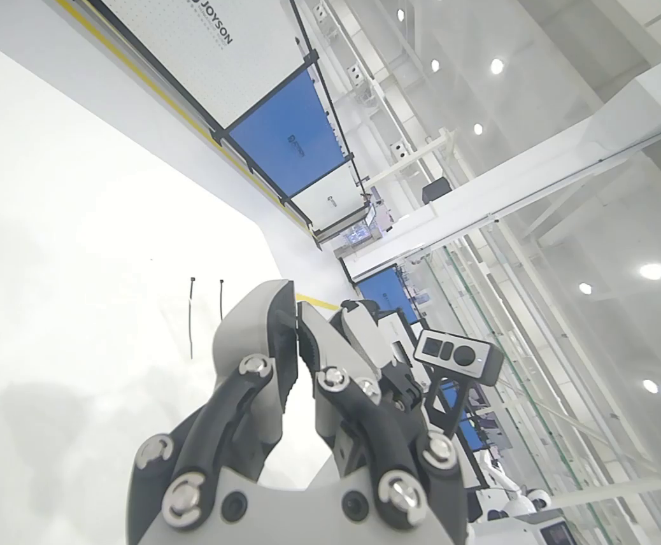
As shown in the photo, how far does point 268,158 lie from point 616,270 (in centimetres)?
330.5

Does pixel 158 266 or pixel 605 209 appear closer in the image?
pixel 158 266

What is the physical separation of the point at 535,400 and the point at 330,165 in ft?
13.487

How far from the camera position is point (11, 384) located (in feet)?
0.536

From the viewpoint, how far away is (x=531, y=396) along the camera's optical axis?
13.857 feet

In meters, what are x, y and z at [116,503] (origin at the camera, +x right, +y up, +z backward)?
(-0.163, -0.177, -0.190)

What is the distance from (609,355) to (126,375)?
15.130 feet

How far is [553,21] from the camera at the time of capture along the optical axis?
98.50 inches

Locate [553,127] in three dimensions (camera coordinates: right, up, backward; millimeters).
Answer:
(1955, 1283, -2917)

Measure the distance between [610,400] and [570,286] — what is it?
132.8 centimetres

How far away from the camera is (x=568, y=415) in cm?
401.3

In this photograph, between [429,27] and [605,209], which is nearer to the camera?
[605,209]

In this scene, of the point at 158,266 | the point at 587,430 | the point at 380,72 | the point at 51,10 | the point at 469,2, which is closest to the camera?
the point at 158,266

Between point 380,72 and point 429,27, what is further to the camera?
point 380,72

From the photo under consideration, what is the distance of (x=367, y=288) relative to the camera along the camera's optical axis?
150.65 inches

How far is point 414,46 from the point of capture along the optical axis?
4.309 meters

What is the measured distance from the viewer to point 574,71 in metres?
2.514

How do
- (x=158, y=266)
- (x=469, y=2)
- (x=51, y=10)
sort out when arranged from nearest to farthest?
(x=158, y=266), (x=51, y=10), (x=469, y=2)

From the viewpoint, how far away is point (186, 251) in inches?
16.69

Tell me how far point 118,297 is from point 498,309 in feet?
16.024

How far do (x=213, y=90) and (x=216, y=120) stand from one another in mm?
198

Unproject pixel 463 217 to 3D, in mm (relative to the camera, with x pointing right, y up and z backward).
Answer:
(1105, 455, -2696)

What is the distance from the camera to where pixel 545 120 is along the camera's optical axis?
9.732 ft
